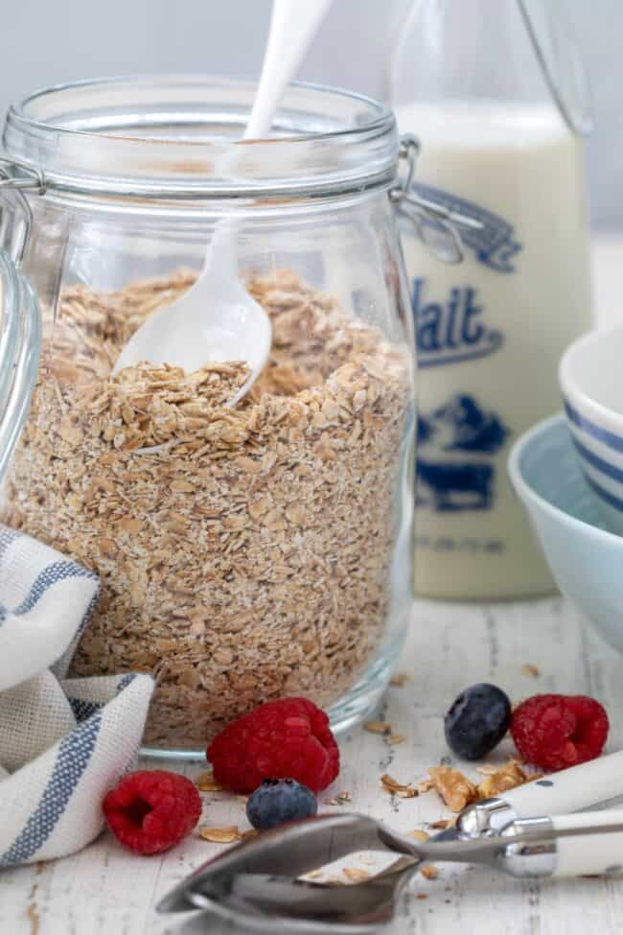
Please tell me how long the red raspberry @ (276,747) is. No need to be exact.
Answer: 26 millimeters.
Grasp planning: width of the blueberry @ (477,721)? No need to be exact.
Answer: 17 millimeters.
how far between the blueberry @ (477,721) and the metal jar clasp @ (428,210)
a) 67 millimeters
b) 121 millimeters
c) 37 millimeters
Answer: b
